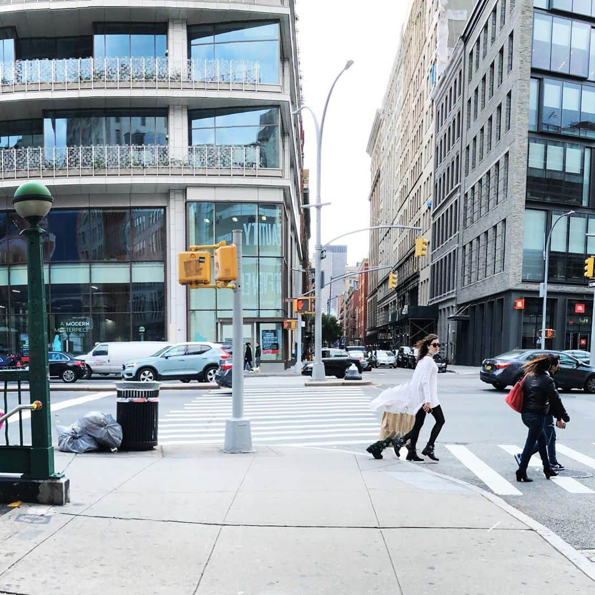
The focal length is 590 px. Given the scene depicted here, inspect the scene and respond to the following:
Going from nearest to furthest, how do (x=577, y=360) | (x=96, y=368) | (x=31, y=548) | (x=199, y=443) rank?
(x=31, y=548) → (x=199, y=443) → (x=577, y=360) → (x=96, y=368)

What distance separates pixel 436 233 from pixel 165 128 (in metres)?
39.2

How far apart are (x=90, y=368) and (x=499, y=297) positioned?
28154mm

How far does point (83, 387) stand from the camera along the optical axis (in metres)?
21.2

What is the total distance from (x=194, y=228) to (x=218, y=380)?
1452 cm

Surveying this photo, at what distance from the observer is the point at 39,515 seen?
5.39 m

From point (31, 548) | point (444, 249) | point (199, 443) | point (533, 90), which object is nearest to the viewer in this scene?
point (31, 548)

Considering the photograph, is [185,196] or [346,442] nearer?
[346,442]

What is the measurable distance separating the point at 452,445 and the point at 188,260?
5.64m

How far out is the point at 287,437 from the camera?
1156 cm

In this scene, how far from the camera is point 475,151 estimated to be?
49.3 metres

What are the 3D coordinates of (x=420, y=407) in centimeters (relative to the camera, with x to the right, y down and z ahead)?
(183, 164, 885)

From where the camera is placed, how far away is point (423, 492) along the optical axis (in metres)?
6.86

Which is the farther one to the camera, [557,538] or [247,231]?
[247,231]

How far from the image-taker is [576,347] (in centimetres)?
4047

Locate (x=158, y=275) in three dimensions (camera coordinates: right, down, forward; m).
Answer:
(-7.97, -1.25, 34.09)

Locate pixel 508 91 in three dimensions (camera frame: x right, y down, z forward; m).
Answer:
(14.33, -14.00, 40.34)

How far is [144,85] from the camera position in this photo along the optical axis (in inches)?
1277

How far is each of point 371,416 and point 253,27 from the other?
2668 centimetres

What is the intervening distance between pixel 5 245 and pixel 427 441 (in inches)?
1243

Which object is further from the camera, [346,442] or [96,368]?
[96,368]

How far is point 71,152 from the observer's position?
33.2m

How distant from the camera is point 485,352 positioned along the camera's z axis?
146 ft
